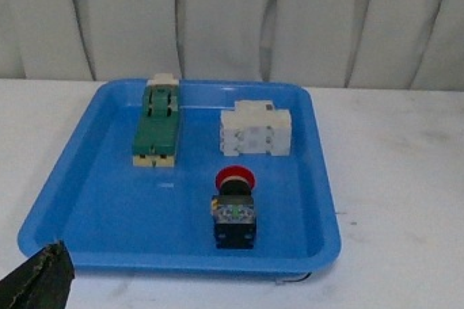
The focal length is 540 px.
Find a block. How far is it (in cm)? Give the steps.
Location: (254, 130)
Opposite edges: (220, 128), (291, 128)
Span in pixels = 291 - 220 = 71 px
Physical span ≈ 7.5 cm
Depth = focal length · physical span / span in pixels = 540 · 7.5 / 71 = 57.0 cm
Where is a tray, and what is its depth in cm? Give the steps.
Location: (110, 210)
Opposite edges: (53, 170), (330, 184)
Span in pixels = √((330 - 53)² + (184 - 170)²) = 277 px
Physical span ≈ 26.1 cm
Depth = focal length · physical span / span in pixels = 540 · 26.1 / 277 = 50.9 cm
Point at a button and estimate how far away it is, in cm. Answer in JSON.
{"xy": [235, 205], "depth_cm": 47.1}
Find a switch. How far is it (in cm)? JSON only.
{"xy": [156, 136], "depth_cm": 57.2}
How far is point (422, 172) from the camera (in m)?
0.577
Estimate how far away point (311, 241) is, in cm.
46.5
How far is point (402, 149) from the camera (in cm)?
61.3
